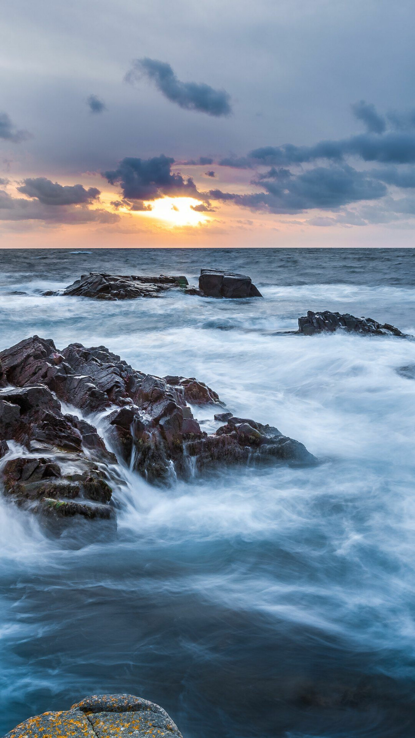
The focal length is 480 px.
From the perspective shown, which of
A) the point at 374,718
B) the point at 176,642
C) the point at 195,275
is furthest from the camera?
the point at 195,275

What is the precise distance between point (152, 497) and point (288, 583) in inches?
79.0

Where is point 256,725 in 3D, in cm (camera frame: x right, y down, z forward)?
(32, 236, 318)

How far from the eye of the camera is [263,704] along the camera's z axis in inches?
132

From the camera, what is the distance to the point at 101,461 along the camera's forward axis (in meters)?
5.97

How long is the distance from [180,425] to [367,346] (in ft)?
26.7

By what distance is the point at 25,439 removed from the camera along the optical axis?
5914 mm

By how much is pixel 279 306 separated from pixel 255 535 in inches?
730

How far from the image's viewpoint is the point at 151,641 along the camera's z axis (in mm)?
3883

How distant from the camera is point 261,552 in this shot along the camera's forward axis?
5273mm

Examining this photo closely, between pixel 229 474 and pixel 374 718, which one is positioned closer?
pixel 374 718

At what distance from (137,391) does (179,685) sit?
474 cm

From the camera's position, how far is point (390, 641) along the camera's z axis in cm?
410

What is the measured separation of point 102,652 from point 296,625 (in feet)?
5.54

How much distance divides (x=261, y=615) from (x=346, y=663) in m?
0.81

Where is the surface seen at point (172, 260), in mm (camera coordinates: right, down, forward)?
(-4536, -13955, 61969)

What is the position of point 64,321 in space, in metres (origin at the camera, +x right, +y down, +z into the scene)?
(-5.44, -1.81, 18.31)

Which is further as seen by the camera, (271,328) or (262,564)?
(271,328)

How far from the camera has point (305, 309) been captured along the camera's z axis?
22.0m

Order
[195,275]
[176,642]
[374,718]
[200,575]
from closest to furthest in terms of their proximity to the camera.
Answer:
[374,718]
[176,642]
[200,575]
[195,275]

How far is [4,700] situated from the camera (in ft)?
11.1

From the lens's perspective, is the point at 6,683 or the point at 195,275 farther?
the point at 195,275

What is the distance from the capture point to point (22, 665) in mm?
3635
